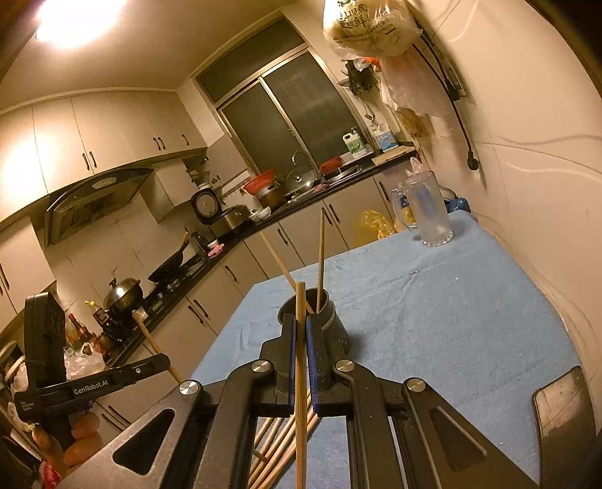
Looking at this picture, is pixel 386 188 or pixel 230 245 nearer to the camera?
pixel 386 188

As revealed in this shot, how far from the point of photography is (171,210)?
5.374 feet

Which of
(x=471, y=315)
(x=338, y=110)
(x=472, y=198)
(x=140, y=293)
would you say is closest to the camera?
(x=471, y=315)

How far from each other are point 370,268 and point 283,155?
5.980ft

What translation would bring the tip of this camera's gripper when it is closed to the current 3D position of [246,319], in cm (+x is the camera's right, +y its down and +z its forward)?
(-13.7, 12.5, 47.0)

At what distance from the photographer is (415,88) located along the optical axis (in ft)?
1.452

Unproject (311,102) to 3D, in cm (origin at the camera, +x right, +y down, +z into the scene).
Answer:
(13.2, -140.6, 172.0)

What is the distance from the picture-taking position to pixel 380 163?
125.0cm

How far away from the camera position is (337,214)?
4.962 ft

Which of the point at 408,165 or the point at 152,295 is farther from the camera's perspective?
the point at 152,295

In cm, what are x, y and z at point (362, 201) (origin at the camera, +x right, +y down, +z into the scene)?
(42.3, -38.2, 142.2)

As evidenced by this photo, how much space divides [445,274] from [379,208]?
3.790ft

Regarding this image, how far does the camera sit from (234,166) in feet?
6.767

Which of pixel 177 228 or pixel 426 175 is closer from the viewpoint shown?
pixel 426 175

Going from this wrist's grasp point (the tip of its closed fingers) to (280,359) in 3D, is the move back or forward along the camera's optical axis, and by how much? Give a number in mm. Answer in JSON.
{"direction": "back", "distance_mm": 44}

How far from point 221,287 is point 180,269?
0.349m

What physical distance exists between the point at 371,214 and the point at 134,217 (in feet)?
5.657

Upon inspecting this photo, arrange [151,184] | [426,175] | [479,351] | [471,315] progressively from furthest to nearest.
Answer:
[151,184] > [426,175] > [471,315] > [479,351]

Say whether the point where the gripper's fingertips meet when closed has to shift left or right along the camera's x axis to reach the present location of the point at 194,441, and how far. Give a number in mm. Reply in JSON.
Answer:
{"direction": "left", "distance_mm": 33}

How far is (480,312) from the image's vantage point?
9.52 inches

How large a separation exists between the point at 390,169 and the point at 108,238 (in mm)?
1976

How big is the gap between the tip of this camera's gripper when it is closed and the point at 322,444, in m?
0.203

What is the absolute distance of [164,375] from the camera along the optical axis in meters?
0.879

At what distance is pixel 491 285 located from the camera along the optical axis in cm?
26.4

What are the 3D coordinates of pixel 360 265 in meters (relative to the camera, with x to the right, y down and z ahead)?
(0.154, 0.013, 0.546)

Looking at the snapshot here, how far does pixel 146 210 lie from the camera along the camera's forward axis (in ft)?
5.286

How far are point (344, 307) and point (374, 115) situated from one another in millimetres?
1697
